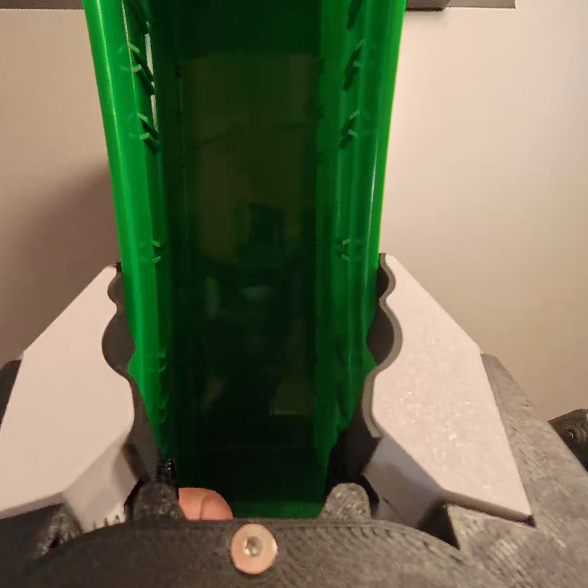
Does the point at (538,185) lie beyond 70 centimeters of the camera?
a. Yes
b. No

b

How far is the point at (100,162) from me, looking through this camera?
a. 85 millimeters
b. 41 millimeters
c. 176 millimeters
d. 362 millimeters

d

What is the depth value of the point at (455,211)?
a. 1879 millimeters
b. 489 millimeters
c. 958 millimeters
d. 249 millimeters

b

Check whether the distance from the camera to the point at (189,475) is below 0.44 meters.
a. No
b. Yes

b

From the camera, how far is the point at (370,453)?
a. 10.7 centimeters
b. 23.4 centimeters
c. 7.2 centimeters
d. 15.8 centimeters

c

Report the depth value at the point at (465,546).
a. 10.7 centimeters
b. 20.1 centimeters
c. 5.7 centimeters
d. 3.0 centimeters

c

